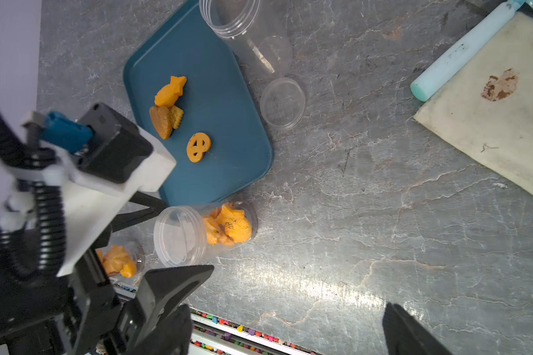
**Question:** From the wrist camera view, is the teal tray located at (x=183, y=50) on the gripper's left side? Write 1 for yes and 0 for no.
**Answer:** 1

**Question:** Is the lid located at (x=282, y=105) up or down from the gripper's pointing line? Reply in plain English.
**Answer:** For pointing at the lid located at (x=282, y=105), the required vertical shift in the gripper's own frame is up.

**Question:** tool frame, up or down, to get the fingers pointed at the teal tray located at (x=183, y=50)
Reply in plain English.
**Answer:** To aim directly at the teal tray located at (x=183, y=50), the end effector must shift, in its own frame, up.

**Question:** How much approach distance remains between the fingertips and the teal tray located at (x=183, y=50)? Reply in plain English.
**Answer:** Along the gripper's pointing direction, the teal tray located at (x=183, y=50) lies ahead of the fingertips by 38.3 cm.

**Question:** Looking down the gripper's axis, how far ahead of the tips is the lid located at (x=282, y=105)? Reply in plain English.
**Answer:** The fingertips would draw even with the lid located at (x=282, y=105) after a forward move of 27.9 cm.

